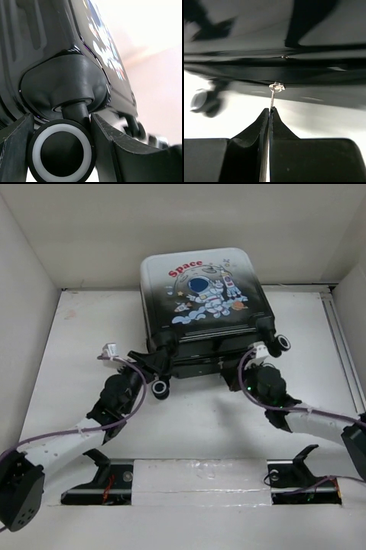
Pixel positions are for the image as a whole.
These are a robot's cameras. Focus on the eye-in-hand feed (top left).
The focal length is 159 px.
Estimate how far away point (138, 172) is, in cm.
5.4
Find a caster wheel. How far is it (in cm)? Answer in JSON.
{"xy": [61, 154], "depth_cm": 11.9}
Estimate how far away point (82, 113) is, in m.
0.141
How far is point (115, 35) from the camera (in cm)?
73.7
